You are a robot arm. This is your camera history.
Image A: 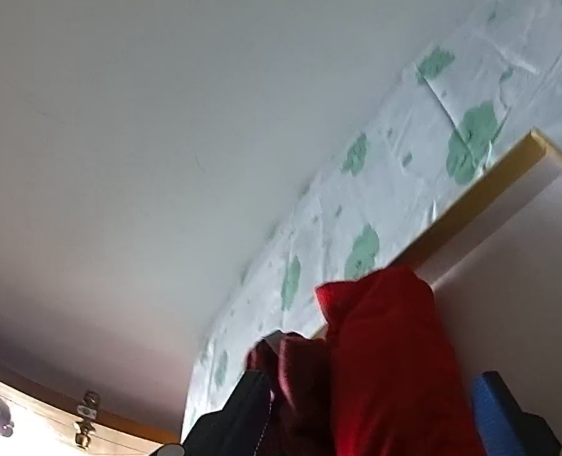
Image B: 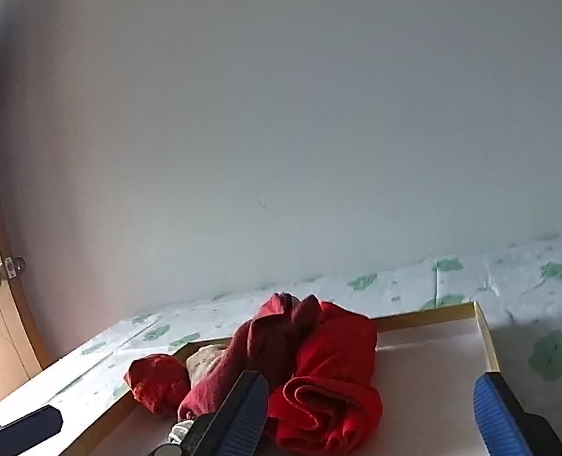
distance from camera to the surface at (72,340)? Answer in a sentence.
From the viewpoint of this photo, the surface at (72,340) is 92.6 centimetres away.
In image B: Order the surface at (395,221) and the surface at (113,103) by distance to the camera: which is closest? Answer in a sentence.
Weighing the surface at (395,221) against the surface at (113,103) for camera distance, the nearer is the surface at (395,221).
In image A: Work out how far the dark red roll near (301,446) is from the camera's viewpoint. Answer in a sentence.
The dark red roll near (301,446) lies at roughly 14.2 centimetres from the camera.
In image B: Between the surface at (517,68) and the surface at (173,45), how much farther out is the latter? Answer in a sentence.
From the camera, the surface at (173,45) is more distant than the surface at (517,68) by 19.9 centimetres.
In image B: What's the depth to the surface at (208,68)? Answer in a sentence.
The distance between the lens and the surface at (208,68) is 63.2 centimetres.
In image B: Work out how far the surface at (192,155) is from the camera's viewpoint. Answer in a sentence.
In camera coordinates, the surface at (192,155) has a depth of 67.3 centimetres.
